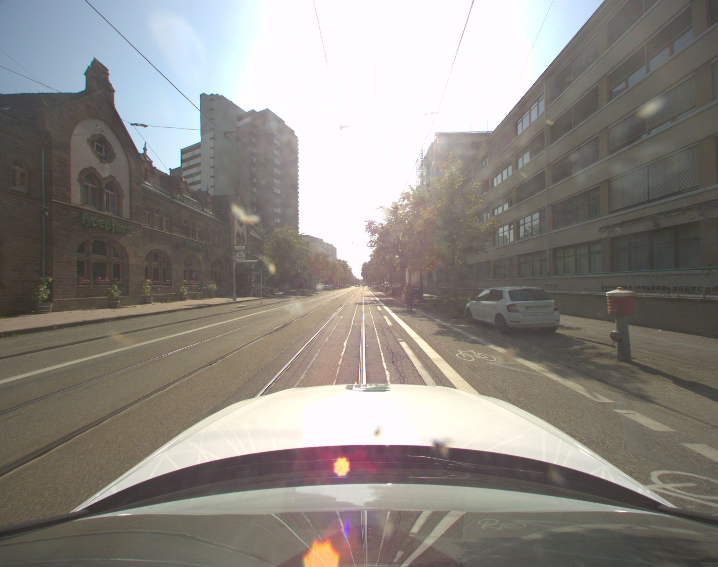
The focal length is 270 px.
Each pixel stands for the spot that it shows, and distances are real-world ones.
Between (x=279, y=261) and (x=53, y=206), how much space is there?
3119cm

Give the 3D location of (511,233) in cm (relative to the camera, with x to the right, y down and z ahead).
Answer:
(1832, -589, 3334)

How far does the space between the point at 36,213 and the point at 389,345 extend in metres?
17.5

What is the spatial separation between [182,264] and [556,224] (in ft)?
111

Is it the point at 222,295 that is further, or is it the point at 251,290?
the point at 251,290

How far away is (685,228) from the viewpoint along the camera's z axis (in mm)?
15338

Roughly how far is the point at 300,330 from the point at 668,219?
21706 mm

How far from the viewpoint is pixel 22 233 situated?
468 inches

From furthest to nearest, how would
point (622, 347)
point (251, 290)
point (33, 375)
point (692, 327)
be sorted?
point (251, 290) → point (692, 327) → point (622, 347) → point (33, 375)

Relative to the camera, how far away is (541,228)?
27.4 m

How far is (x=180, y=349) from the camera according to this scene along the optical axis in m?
6.63

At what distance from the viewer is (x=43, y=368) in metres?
5.24

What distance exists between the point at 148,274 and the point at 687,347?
2624cm

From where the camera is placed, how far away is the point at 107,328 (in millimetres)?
10137

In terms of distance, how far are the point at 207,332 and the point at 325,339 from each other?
14.4 ft

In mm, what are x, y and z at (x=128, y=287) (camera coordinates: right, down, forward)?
(-14706, 348, 16767)

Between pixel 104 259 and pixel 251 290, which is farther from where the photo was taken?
pixel 251 290

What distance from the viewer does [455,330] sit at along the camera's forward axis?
9.02 metres

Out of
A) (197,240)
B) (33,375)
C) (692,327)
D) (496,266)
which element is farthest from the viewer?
(496,266)

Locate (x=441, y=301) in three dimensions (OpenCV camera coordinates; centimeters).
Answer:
(437, 108, 1513)

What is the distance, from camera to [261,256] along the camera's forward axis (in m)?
39.9

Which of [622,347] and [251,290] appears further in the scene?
[251,290]

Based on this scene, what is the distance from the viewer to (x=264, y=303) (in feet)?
77.5
